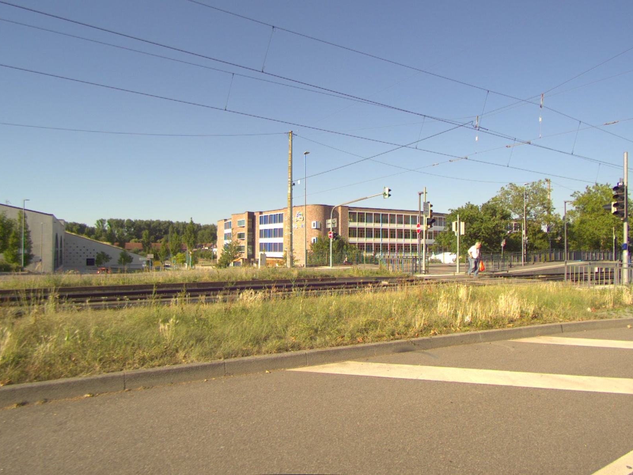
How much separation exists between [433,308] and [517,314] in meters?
1.58

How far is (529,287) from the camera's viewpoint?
33.2 feet

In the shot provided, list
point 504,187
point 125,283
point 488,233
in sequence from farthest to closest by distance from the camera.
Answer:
point 504,187 > point 488,233 > point 125,283

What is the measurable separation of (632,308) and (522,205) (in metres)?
51.6

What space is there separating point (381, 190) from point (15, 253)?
151 feet

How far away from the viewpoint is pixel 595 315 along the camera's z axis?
7639 millimetres

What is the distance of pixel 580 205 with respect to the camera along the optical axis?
6807 cm

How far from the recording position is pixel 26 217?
247 ft

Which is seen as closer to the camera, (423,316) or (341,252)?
(423,316)

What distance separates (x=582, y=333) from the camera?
6786 mm

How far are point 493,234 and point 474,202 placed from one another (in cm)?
636

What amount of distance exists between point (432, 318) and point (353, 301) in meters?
1.44

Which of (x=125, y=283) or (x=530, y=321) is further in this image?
(x=125, y=283)

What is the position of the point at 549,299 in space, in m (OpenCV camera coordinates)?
(4.94, 1.27, 8.45)

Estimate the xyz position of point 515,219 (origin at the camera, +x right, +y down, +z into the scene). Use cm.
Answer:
(2819, -237, 5635)

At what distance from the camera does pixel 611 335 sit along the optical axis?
670cm

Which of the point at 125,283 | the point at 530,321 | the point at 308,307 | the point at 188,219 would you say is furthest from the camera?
the point at 188,219

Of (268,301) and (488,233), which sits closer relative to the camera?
(268,301)

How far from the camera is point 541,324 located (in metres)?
6.87

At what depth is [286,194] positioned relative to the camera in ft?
116

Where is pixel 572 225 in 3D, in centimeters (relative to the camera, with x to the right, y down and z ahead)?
(4201, -194, 6574)

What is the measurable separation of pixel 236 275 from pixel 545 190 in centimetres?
5459

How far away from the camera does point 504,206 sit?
5541cm
